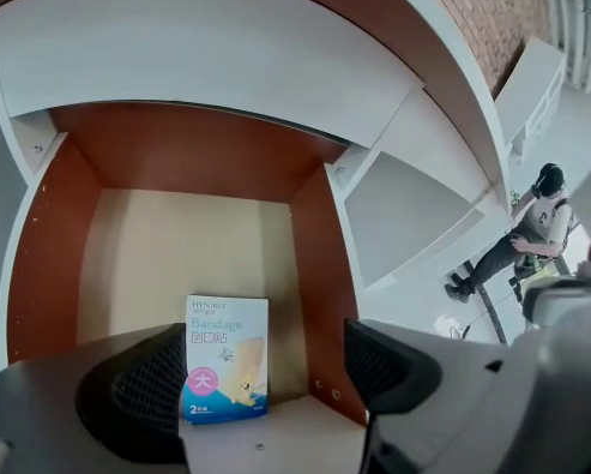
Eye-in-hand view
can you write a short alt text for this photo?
a wrist-camera view of a robot gripper reaching toward a small box in a wooden compartment, with a person sitting in the background.
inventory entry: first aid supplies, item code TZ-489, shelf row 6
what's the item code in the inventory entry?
TZ-489
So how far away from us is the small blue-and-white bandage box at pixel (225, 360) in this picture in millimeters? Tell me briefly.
I'd say 155 millimetres.
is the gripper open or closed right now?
open
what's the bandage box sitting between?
the two black gripper fingers
